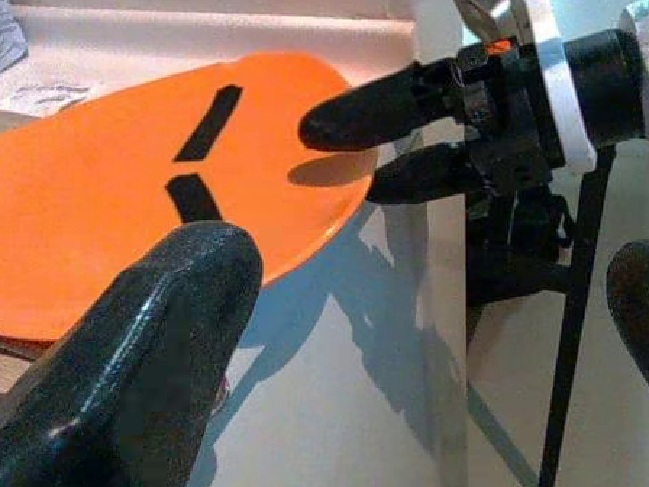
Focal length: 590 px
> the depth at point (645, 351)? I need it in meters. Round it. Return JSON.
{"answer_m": 0.09}
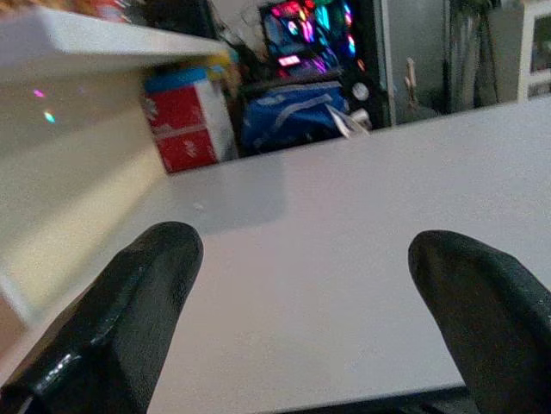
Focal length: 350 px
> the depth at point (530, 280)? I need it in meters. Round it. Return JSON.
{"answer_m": 0.07}
